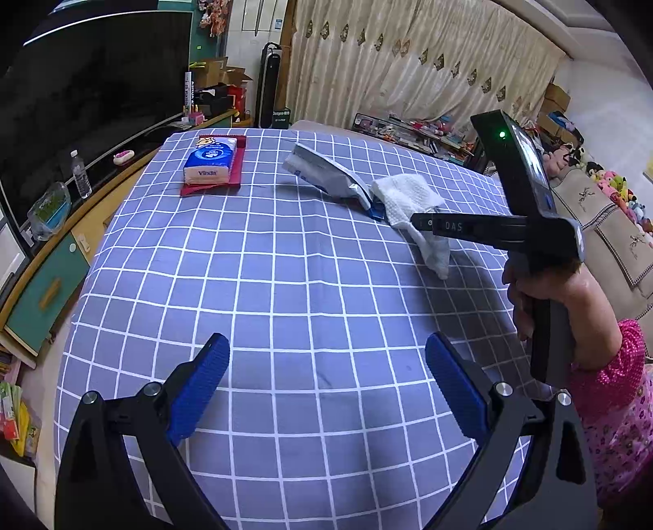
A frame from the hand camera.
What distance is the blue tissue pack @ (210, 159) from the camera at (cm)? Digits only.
23.5
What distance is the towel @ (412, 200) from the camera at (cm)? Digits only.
27.3
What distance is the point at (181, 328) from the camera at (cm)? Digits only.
14.4
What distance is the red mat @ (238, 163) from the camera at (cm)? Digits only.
28.2
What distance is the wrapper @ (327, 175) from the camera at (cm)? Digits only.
25.2
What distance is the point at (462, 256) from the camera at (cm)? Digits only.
25.0
